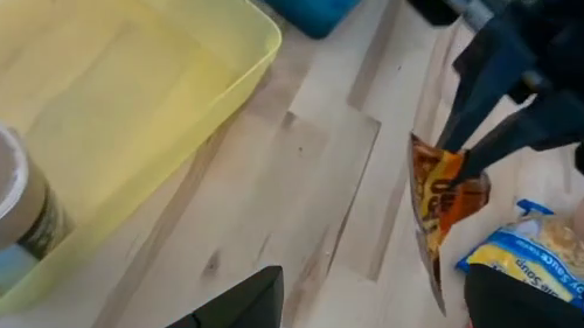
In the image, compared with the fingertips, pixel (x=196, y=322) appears lower.
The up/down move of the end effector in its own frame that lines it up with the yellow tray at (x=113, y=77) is 2.2 in up.
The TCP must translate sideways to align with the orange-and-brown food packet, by 1.8 in to the right.
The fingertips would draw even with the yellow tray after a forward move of 8.1 in.
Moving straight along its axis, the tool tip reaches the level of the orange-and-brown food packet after 3.6 in.
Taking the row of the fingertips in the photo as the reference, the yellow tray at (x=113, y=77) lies above it.
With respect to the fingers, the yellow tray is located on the left.
